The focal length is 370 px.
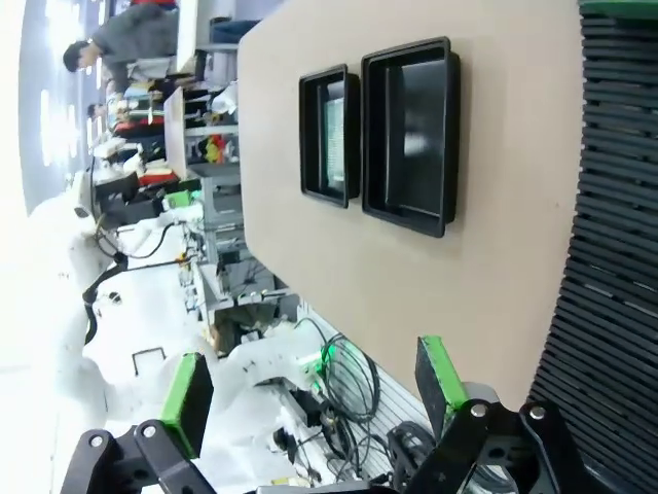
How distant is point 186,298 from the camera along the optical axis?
8.500ft

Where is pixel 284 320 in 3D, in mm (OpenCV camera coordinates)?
(-402, 584, 3215)

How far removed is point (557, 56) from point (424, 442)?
0.69 m

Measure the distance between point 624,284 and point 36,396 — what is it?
4159 mm

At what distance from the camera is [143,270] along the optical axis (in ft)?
8.82

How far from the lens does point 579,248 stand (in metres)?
0.23

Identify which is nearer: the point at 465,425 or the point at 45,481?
the point at 465,425

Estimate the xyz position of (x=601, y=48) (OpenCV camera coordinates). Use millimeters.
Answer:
(185, -139, 177)

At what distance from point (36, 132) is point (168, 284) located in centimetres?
290.0

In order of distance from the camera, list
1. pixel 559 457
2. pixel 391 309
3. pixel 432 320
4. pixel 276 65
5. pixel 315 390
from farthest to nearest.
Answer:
pixel 315 390
pixel 276 65
pixel 391 309
pixel 432 320
pixel 559 457

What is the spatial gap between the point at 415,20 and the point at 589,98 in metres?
0.23

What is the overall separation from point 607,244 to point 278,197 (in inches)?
25.85

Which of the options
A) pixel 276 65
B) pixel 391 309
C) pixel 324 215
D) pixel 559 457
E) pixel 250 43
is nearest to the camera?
pixel 559 457

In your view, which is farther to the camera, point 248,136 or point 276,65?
point 248,136

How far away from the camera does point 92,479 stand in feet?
0.21

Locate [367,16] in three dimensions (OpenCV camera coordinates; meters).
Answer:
(0.048, -0.306, 0.415)

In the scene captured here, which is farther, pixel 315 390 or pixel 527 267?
pixel 315 390

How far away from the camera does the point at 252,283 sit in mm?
3356

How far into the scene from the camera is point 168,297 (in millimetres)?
2601

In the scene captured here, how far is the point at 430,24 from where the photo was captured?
0.33 meters

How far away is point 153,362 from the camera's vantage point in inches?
47.77

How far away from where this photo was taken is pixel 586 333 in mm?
226

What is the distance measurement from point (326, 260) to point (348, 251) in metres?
0.08
